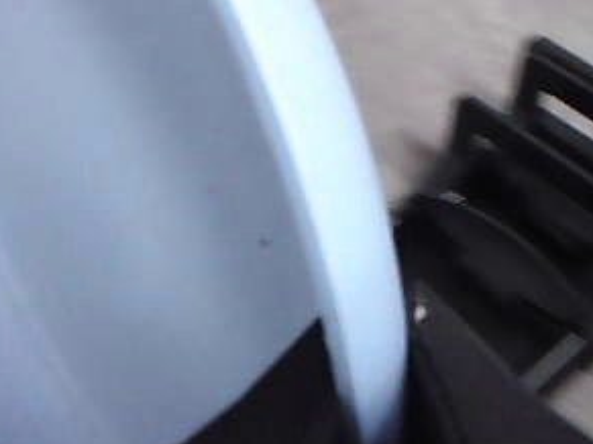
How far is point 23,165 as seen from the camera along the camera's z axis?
0.209 meters

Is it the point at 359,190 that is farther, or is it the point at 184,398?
the point at 184,398

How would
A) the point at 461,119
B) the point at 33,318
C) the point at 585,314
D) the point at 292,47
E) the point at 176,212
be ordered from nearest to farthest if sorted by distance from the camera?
the point at 292,47 → the point at 176,212 → the point at 33,318 → the point at 585,314 → the point at 461,119

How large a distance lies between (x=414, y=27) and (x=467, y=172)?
17.2 centimetres

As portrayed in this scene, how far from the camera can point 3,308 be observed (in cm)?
22.4

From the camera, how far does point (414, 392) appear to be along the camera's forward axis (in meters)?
0.106

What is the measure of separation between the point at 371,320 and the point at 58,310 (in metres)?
0.135

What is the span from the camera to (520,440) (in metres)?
0.088

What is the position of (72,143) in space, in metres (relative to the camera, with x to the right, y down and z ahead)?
(-0.046, -0.016, 0.195)

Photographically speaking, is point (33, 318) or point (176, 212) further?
point (33, 318)

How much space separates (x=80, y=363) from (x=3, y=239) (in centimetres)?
3.4

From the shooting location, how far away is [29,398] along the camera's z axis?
0.222 meters

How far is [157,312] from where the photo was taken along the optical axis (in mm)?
196

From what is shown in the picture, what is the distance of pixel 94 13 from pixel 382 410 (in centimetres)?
10.2

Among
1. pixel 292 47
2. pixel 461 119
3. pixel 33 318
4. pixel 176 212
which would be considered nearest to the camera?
pixel 292 47

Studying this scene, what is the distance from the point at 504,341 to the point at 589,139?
11.8 centimetres

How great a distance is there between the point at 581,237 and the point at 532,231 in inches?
1.25

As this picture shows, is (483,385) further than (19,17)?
No

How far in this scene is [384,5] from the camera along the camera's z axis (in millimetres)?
617

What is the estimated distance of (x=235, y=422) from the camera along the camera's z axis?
94 millimetres

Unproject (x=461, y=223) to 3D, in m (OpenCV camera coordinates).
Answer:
(0.081, 0.001, 0.452)

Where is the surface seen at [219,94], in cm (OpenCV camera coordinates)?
(-1.3, -2.1, 15.3)

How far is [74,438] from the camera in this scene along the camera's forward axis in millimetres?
218
